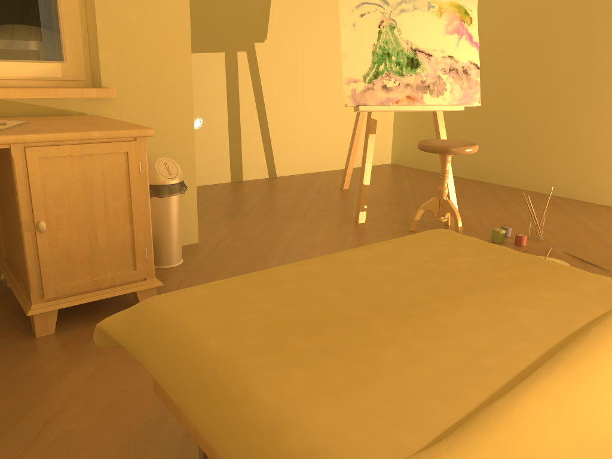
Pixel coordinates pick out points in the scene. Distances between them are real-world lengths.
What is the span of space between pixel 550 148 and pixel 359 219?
199 centimetres

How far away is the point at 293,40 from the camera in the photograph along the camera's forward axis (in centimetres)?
468

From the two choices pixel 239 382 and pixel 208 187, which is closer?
pixel 239 382

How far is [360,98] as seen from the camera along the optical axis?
3.30 m

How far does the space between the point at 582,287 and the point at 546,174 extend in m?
3.41

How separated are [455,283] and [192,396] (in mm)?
719

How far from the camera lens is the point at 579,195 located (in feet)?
13.9

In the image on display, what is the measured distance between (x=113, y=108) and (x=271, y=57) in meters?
2.33

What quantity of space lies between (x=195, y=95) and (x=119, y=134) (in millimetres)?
2487

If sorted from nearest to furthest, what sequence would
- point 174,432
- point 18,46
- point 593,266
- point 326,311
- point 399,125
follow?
point 326,311 < point 174,432 < point 18,46 < point 593,266 < point 399,125

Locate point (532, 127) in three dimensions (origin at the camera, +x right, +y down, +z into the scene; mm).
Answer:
(1901, -861, 4453)

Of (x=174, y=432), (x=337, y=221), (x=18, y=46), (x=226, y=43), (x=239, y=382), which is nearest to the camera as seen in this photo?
(x=239, y=382)

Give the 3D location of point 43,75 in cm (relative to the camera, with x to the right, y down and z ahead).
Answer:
(-120, -71, 242)

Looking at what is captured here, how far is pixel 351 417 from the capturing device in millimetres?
806

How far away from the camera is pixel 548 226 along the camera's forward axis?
3.46 meters

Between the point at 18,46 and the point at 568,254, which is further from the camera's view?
the point at 568,254

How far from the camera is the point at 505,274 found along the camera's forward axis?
1.41 metres

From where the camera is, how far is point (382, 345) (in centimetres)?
102

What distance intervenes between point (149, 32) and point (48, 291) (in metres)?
1.35

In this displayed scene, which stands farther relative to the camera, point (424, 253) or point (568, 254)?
point (568, 254)

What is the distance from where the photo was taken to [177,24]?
8.57 feet

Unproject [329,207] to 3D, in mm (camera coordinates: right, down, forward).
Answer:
(167, -162, 3841)

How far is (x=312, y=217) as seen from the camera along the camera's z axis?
356 centimetres
